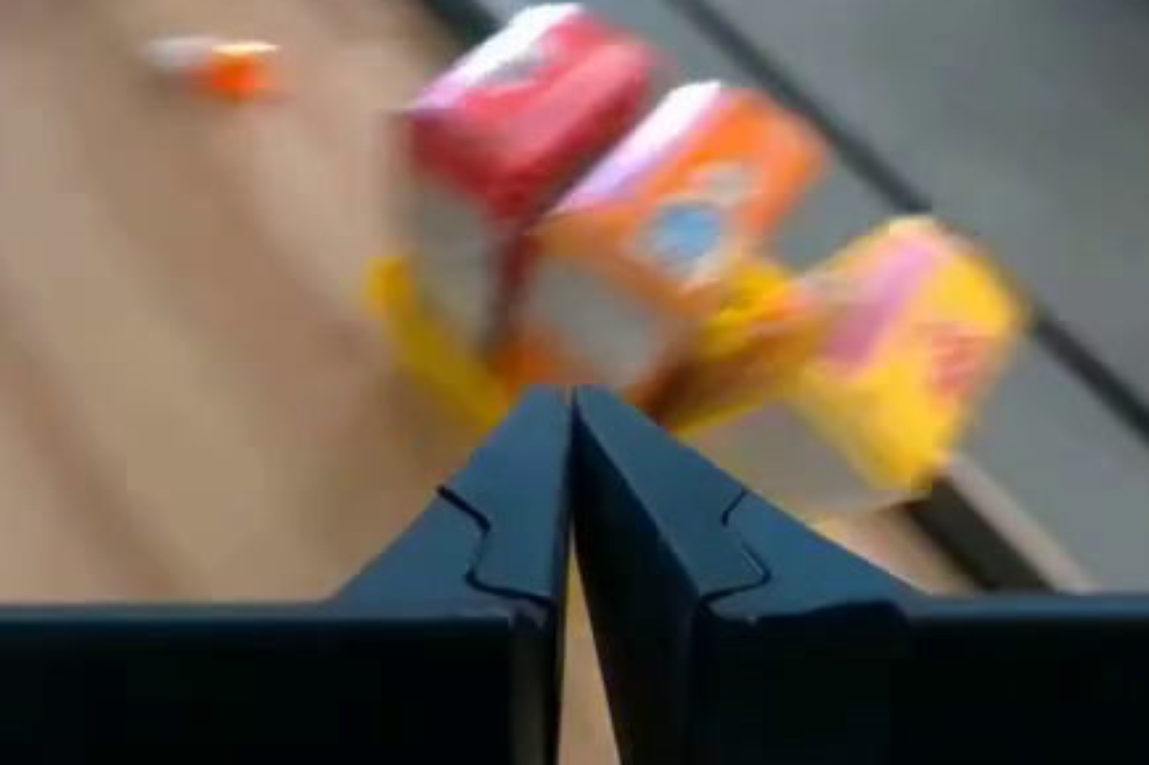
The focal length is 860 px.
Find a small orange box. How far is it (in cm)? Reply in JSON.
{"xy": [671, 213], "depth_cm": 20.7}
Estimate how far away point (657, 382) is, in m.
0.228
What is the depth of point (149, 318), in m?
0.320
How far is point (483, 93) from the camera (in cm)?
23.3
